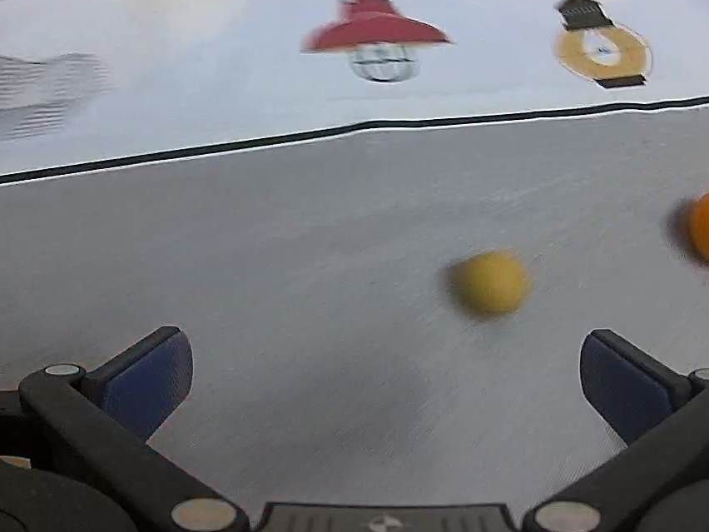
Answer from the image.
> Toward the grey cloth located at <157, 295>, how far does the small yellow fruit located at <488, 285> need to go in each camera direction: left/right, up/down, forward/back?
Left by 135 mm, down by 6 mm, back by 4 mm.
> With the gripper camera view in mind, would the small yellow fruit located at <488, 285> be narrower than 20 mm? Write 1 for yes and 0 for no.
0
